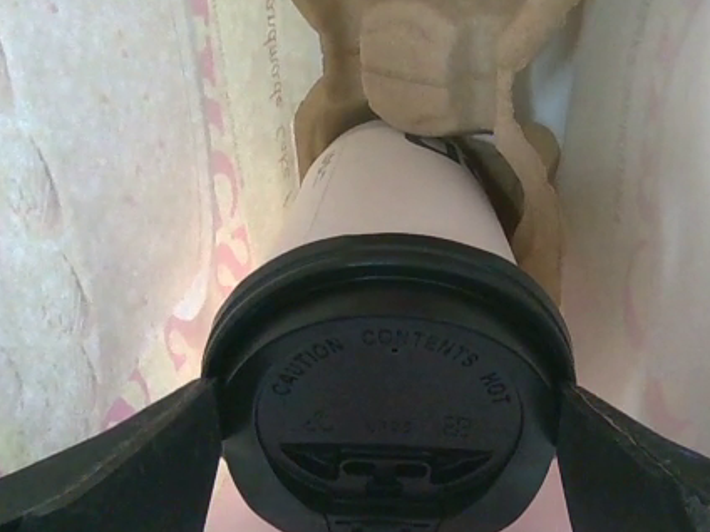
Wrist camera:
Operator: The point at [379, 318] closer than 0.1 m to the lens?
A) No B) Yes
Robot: A) No
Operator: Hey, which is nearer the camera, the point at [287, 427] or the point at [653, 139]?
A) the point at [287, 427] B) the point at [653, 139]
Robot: A) the point at [287, 427]
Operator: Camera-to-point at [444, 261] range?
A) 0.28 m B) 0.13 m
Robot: B) 0.13 m
